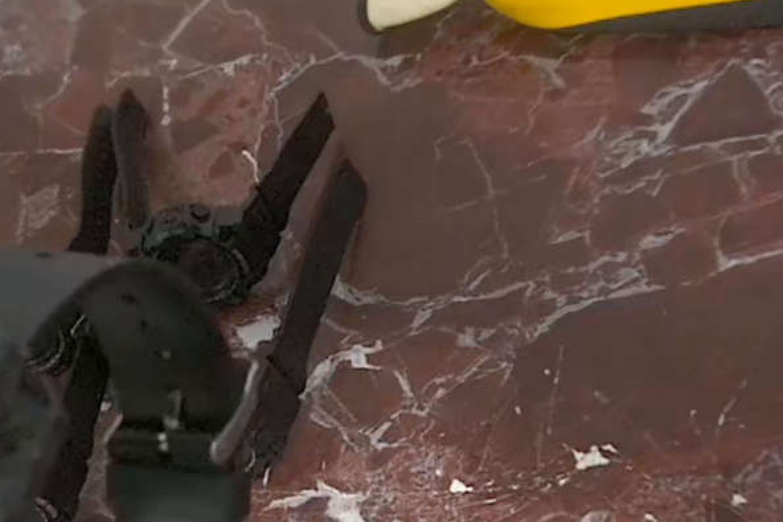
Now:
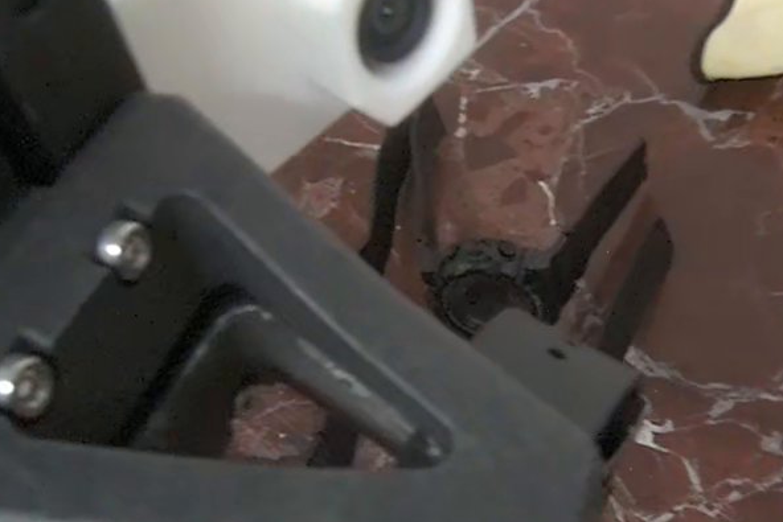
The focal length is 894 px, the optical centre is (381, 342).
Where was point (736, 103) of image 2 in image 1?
[405, 48]
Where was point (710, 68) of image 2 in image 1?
[376, 19]
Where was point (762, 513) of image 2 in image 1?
[465, 401]
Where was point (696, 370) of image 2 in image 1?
[397, 290]
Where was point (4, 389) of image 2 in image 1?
moved
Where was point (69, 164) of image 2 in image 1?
moved
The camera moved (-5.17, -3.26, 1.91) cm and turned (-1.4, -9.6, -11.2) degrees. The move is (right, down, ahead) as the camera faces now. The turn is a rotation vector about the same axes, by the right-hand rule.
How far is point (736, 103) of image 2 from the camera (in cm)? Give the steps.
Same point in image 1: (405, 48)
Lens distortion: small, but non-square pixels can throw off triangulation
Depth ≈ 42.0 cm
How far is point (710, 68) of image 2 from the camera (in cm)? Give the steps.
Same point in image 1: (376, 19)
Lens distortion: small, but non-square pixels can throw off triangulation
Depth ≈ 41.6 cm
